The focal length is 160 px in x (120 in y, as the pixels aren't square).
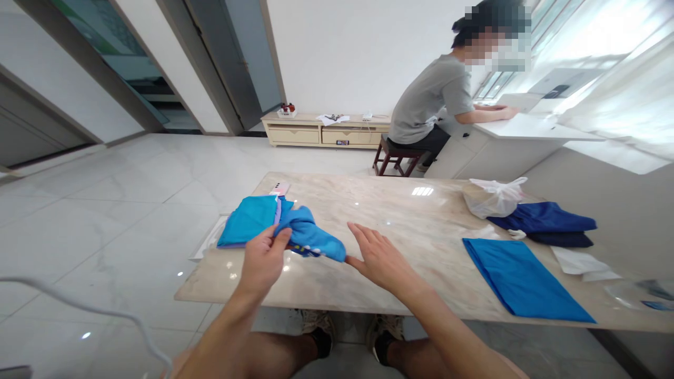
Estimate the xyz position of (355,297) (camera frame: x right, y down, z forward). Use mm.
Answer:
(55, 373, 429)

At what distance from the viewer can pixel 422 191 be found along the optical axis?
77.8 cm

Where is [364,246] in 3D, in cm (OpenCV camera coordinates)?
(6.0, 14.7, 32.2)

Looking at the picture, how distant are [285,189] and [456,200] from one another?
0.782 m

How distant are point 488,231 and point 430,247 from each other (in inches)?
10.52

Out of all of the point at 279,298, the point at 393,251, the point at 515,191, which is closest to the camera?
the point at 393,251

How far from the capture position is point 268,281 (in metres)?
0.237

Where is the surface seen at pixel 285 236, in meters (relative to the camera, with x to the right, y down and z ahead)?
(-0.084, 0.105, 0.282)

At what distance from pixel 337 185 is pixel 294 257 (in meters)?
0.453

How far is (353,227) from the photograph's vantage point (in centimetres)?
36.9

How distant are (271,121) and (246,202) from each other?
66.24 inches

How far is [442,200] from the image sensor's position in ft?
2.419

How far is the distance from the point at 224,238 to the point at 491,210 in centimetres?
93.7

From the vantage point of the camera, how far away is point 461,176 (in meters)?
1.039

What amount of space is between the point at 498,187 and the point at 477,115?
0.587 m

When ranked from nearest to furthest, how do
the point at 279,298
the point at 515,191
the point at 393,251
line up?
the point at 393,251 < the point at 279,298 < the point at 515,191

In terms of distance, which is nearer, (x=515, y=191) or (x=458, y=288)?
(x=458, y=288)

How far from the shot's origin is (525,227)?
58.8 cm

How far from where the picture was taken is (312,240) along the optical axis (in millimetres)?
310

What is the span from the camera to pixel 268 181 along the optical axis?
2.726ft

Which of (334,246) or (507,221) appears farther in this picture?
(507,221)

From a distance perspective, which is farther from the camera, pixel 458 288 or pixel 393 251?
pixel 458 288

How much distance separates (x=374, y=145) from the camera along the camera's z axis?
2008 mm
